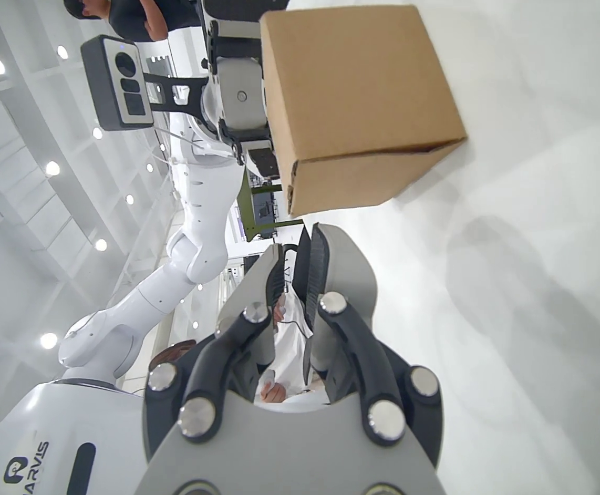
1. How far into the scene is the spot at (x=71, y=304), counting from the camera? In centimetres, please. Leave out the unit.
386.1
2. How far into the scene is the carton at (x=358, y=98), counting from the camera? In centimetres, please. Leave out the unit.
10.6
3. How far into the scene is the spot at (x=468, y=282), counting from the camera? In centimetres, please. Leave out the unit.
12.4
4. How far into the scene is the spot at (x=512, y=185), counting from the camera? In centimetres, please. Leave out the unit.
9.0
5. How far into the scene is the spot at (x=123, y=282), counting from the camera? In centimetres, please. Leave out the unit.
477.8
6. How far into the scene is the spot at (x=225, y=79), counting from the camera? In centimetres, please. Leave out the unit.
19.5
